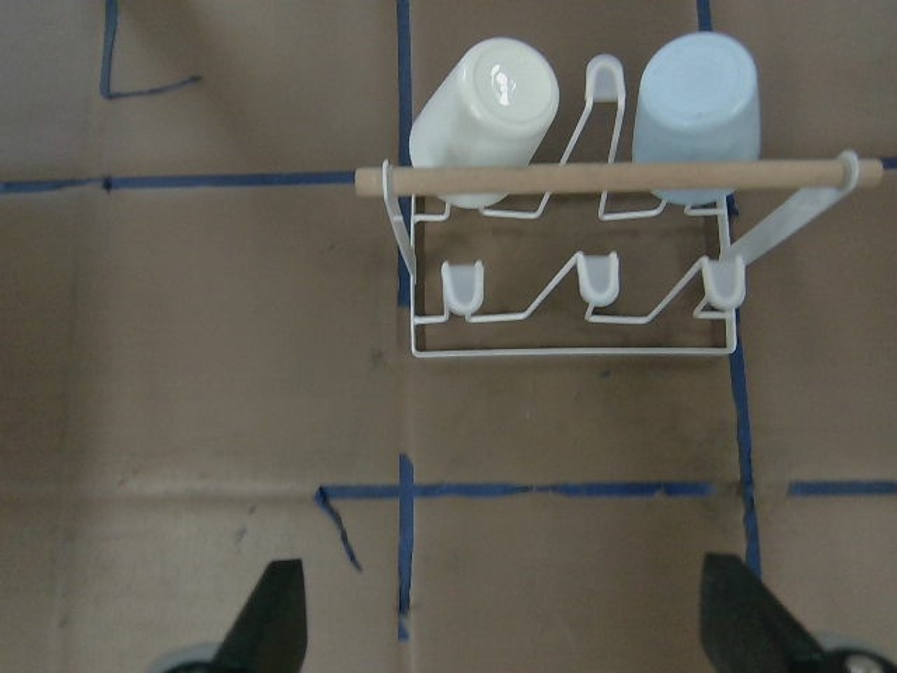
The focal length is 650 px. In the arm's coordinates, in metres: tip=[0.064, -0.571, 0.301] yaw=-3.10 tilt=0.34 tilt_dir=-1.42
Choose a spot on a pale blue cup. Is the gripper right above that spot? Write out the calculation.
Pale blue cup: pixel (697, 112)
Spot straight below the gripper: (489, 516)
Offset right in the image ~ 0.115 m
Offset up in the image ~ 0.212 m
Image right, in the arm's axes = (cos(yaw), sin(yaw)) = (cos(-3.10), sin(-3.10)) = (-0.999, -0.042)
Image up, in the arm's axes = (-sin(yaw), cos(yaw)) = (0.042, -0.999)
Move = offset right * image right + offset up * image up = 0.115 * (-0.999, -0.042) + 0.212 * (0.042, -0.999) = (-0.106, -0.217) m
New position = tip + move = (0.064, -0.571) + (-0.106, -0.217) = (-0.042, -0.788) m
Length of the move = sqrt((-0.106)**2 + (-0.217)**2) = 0.242 m
Lined up (within 0.02 m)? 0.242 >= 0.02, so no
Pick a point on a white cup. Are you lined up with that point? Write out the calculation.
White cup: pixel (484, 105)
Spot straight below the gripper: (489, 516)
Offset right in the image ~ 0.002 m
Offset up in the image ~ 0.211 m
Image right, in the arm's axes = (cos(yaw), sin(yaw)) = (cos(-3.10), sin(-3.10)) = (-0.999, -0.042)
Image up, in the arm's axes = (-sin(yaw), cos(yaw)) = (0.042, -0.999)
Move = offset right * image right + offset up * image up = 0.002 * (-0.999, -0.042) + 0.211 * (0.042, -0.999) = (0.007, -0.211) m
New position = tip + move = (0.064, -0.571) + (0.007, -0.211) = (0.071, -0.782) m
Length of the move = sqrt(0.007**2 + (-0.211)**2) = 0.211 m
Lined up (within 0.02 m)? 0.211 >= 0.02, so no
